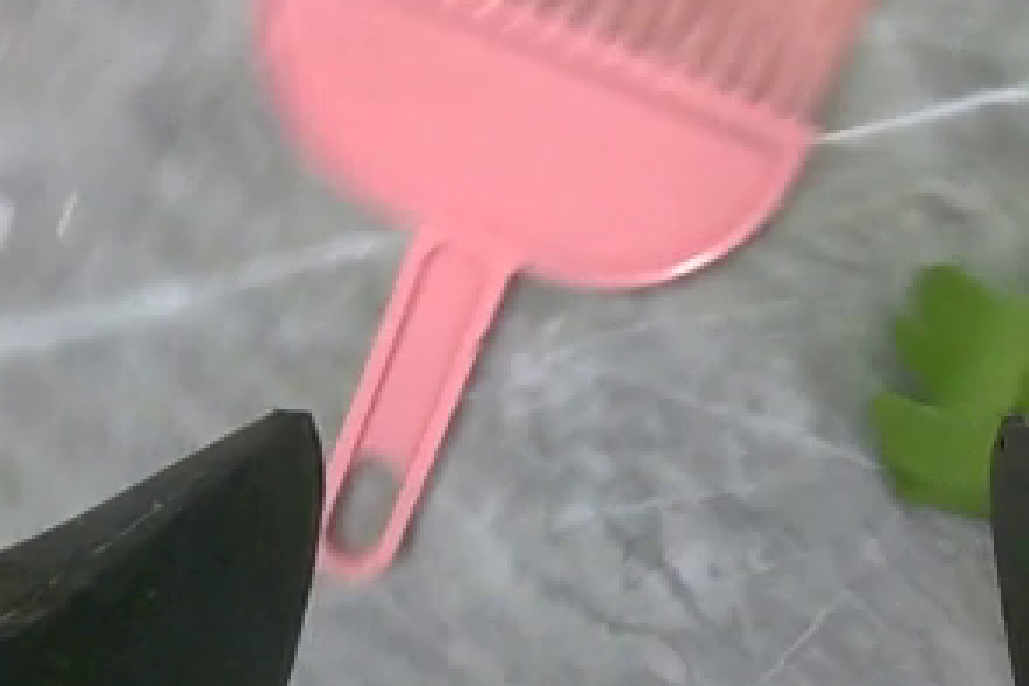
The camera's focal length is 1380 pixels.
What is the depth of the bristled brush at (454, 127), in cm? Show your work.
Actual span: about 11.1 cm
Opposite edges: (259, 40), (732, 251)
Apparent span = sqrt((732 - 259)^2 + (251 - 40)^2) = 518 px
Distance = focal length * actual span / apparent span = 1380 * 11.1 / 518 = 29.6 cm
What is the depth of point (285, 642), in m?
0.133
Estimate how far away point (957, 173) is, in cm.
31.3
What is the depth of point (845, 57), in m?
0.305
